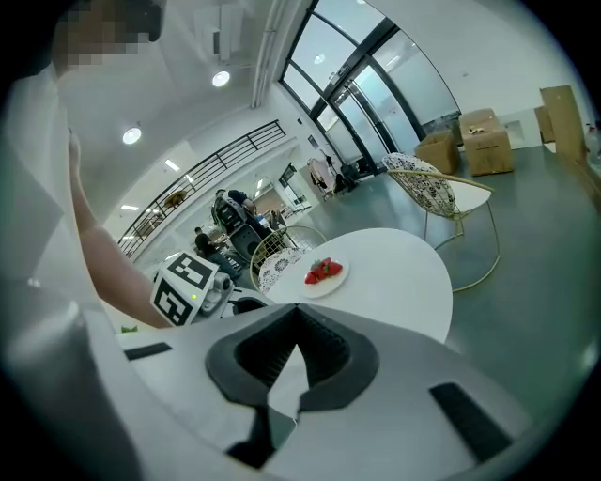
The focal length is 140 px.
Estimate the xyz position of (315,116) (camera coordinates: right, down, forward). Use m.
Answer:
(0.481, -3.774, 3.643)

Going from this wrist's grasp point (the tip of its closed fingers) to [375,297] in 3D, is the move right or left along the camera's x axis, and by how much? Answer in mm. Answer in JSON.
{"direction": "right", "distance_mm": 146}

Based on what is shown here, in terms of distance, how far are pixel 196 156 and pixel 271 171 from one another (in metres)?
2.720

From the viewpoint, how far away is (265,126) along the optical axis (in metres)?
4.260

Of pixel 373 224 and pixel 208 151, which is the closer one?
pixel 373 224

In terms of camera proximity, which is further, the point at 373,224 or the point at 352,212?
the point at 352,212

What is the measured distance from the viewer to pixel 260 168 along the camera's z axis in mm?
4572

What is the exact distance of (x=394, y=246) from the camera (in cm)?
30.3

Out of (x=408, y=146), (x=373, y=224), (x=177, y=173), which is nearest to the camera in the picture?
(x=373, y=224)

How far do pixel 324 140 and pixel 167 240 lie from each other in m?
6.085

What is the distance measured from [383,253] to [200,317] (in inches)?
14.60

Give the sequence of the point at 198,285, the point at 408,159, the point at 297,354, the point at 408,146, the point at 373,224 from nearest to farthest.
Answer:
the point at 198,285
the point at 297,354
the point at 408,159
the point at 373,224
the point at 408,146

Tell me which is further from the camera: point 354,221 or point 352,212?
point 352,212

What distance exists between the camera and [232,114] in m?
3.874

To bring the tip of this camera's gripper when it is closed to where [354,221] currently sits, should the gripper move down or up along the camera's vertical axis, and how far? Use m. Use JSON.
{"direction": "up", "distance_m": 0.356}

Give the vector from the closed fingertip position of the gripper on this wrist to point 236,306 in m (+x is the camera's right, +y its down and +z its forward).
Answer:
(-0.087, 0.049, 0.083)

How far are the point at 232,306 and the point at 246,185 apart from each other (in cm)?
538.0

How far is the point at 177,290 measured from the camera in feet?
0.404

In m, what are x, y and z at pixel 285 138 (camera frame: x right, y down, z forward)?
(-0.488, -3.549, 4.472)

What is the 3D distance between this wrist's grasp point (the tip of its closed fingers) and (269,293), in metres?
0.417

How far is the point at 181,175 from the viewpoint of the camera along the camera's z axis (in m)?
3.706

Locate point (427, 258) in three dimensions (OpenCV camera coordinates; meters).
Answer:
(0.243, 0.040, 0.215)

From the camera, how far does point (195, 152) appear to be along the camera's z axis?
145.81 inches

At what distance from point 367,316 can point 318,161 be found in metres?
4.633

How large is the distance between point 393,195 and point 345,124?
2.536 meters

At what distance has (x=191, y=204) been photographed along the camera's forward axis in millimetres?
3801

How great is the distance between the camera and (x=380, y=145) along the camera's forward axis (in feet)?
9.629
